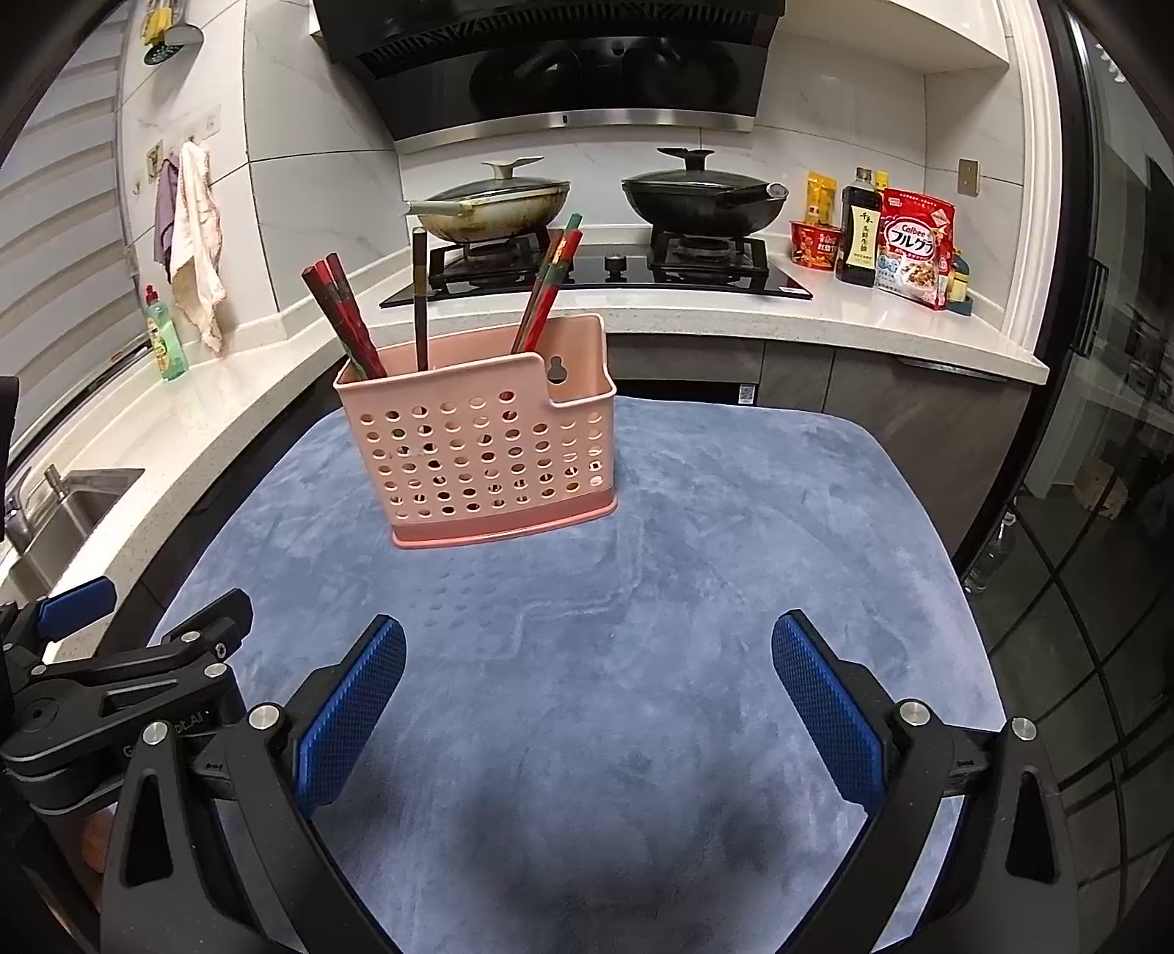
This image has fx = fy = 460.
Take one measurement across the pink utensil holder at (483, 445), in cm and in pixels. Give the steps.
Physical size ≈ 15.8 cm
Edges: (464, 331), (503, 538)
Size in pixels = √((503 - 464)² + (538 - 331)²) = 211 px
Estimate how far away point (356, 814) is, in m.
0.180
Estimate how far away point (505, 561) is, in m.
0.330
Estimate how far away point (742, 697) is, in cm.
23.8
